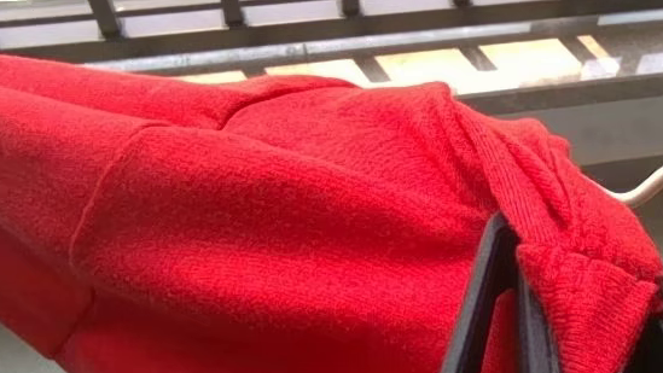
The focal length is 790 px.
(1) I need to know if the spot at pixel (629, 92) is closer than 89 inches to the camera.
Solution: Yes
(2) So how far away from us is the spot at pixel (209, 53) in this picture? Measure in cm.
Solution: 93.9
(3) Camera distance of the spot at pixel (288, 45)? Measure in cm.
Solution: 94.4
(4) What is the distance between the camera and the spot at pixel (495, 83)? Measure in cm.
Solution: 92.6
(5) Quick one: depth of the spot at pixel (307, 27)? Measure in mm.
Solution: 922
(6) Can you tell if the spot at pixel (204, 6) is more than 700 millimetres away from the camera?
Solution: Yes
